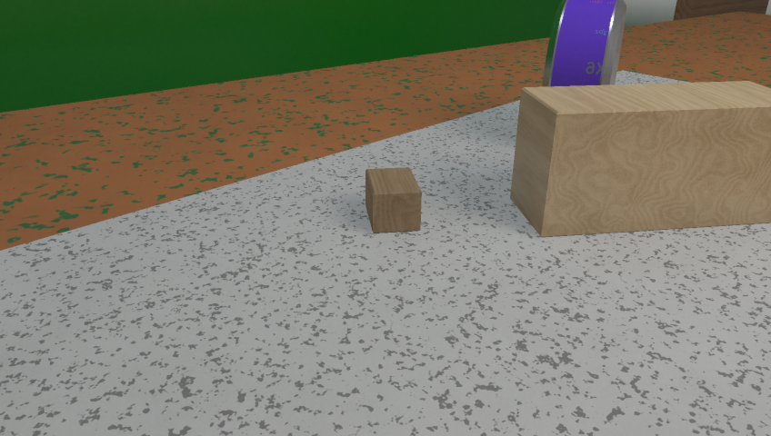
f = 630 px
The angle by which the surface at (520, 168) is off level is 90 degrees.
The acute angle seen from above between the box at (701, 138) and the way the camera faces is 81 degrees.
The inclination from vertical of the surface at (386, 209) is 0 degrees.
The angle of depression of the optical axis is 26 degrees.
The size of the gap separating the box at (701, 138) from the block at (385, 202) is 2.0 inches.
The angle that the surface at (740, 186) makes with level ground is 90 degrees.
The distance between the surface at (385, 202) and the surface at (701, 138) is 5.2 inches.
